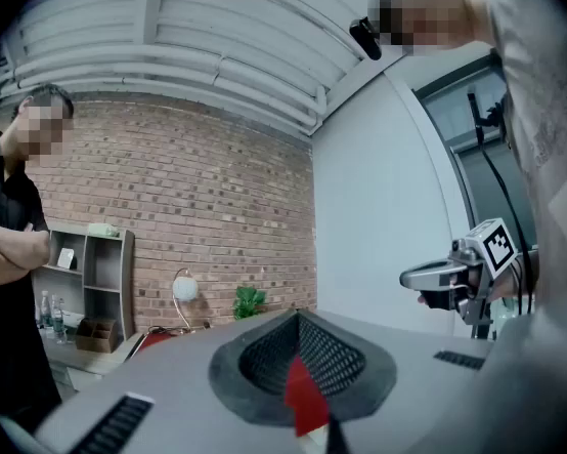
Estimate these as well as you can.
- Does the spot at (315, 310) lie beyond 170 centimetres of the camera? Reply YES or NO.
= NO
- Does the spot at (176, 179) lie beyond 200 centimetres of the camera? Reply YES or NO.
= NO
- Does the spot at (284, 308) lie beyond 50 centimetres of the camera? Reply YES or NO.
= YES
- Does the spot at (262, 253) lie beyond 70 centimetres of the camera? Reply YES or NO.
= YES
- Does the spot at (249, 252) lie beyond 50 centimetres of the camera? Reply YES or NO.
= YES
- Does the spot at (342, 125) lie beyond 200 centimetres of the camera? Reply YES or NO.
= NO
